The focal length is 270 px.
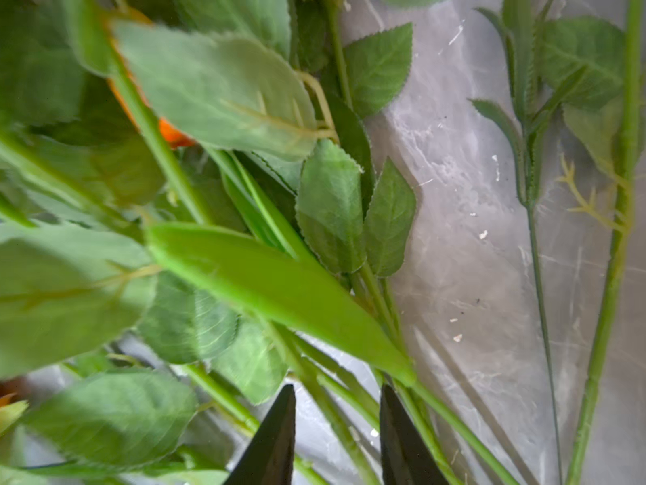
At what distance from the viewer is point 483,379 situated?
14.5 centimetres

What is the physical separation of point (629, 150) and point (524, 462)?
0.160 metres

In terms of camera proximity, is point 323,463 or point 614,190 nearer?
point 614,190

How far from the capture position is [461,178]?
0.134 m

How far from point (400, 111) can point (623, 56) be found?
0.098m

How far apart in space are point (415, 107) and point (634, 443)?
20.6 cm

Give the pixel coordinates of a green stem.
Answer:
(326, 411)

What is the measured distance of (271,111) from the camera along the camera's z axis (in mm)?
83

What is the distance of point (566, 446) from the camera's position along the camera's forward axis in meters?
0.144

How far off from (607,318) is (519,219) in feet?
0.222

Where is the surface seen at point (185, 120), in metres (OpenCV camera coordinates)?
(-0.039, -0.033, 0.079)

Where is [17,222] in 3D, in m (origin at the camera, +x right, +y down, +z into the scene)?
(-0.100, -0.006, 0.093)

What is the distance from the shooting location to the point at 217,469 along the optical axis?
0.154 metres

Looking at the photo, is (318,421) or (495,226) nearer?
(495,226)

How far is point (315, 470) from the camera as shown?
16.1 centimetres

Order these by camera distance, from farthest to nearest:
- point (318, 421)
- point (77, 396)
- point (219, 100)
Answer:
point (318, 421), point (77, 396), point (219, 100)

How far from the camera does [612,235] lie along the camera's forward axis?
130 mm

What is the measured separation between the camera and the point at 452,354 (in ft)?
0.475
